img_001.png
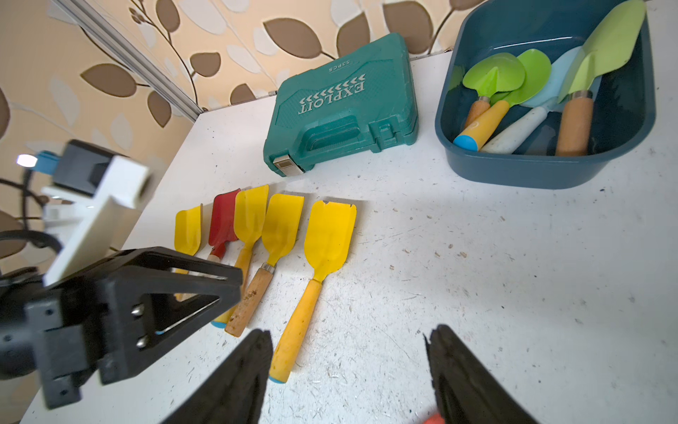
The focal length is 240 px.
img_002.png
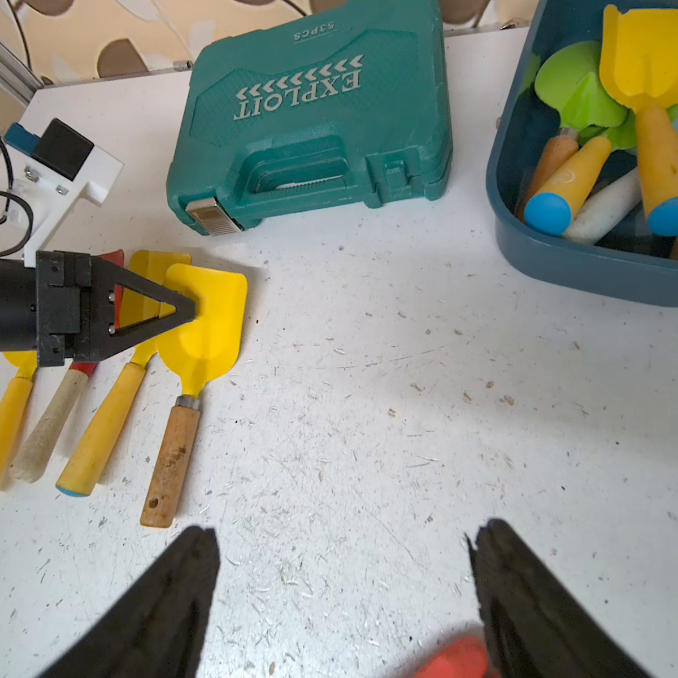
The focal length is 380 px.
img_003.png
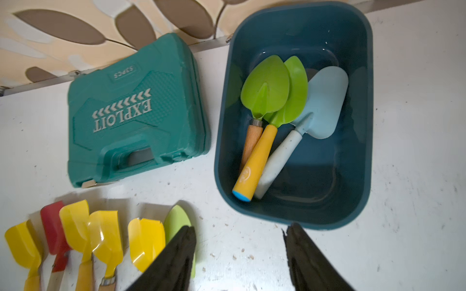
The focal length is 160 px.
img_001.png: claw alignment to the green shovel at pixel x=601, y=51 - 10 inches right, 4 inches up
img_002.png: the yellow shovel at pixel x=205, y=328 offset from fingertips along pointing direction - 9 inches
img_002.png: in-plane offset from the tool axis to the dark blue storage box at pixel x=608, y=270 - 6 inches right, 1 inch up
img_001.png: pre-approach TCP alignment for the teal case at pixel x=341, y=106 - 0 inches left, 2 inches up
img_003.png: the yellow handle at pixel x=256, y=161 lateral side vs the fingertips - right
